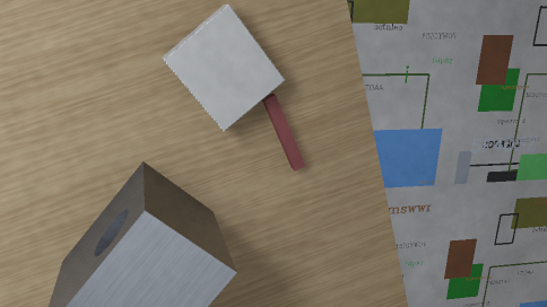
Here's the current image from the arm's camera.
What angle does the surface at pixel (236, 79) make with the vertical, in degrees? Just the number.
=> 90
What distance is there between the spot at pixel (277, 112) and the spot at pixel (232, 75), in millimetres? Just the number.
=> 57
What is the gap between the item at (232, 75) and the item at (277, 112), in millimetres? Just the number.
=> 6
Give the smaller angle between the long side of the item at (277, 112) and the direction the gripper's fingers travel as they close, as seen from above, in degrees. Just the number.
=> 64
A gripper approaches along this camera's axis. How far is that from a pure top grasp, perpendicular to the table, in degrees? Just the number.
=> 22
